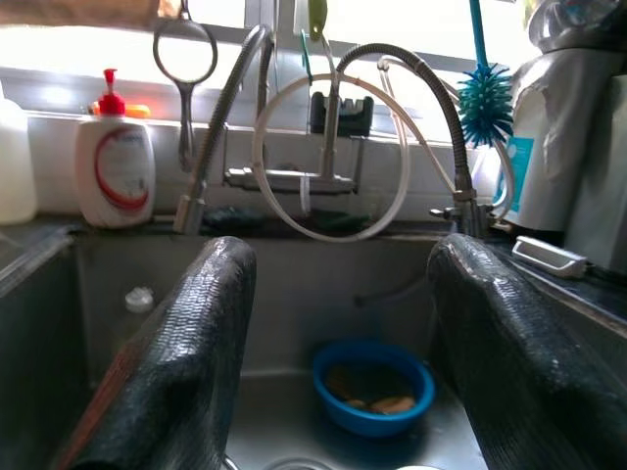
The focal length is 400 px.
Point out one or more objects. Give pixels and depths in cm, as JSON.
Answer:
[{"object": "blue bowl", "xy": [374, 385], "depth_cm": 53.8}]

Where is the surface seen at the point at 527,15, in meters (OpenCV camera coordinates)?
(0.277, -0.288, 0.507)

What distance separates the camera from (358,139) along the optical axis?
0.561 metres

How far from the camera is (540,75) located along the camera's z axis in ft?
1.590

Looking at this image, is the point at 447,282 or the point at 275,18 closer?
the point at 447,282

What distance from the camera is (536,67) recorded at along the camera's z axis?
0.503 metres

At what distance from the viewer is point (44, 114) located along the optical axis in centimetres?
48.7

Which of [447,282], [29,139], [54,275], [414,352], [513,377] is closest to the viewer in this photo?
[513,377]

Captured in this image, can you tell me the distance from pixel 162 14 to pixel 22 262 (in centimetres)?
34.2

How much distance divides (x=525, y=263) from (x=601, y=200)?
111mm

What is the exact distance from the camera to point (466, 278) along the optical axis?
81 mm

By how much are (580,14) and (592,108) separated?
11.6 cm

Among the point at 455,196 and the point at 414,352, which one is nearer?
the point at 455,196

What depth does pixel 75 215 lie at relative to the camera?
0.509 meters

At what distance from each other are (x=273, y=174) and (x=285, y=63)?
14.6 centimetres

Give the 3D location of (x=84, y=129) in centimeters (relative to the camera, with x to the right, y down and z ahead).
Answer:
(-26.9, -12.0, 44.3)

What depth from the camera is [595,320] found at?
36.2 cm

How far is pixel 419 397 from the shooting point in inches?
19.99
